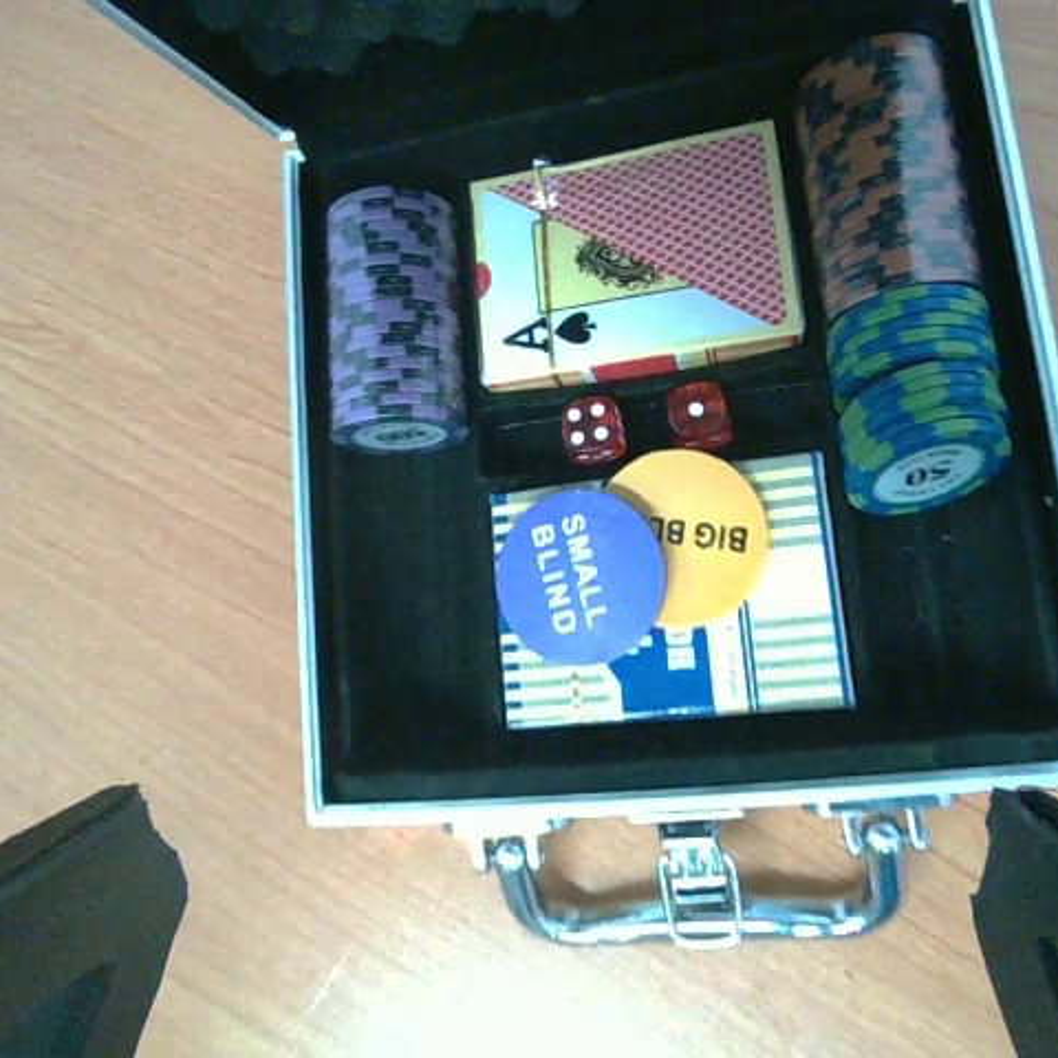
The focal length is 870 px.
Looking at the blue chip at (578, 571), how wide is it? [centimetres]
Close to 4.6 centimetres.

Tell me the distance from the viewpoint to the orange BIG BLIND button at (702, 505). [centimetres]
22.6 centimetres from the camera.

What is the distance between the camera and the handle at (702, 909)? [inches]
It's roughly 8.8 inches from the lens.

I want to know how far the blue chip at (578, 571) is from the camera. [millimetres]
Looks like 228 millimetres.

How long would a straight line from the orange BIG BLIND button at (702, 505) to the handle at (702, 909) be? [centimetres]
10.5 centimetres

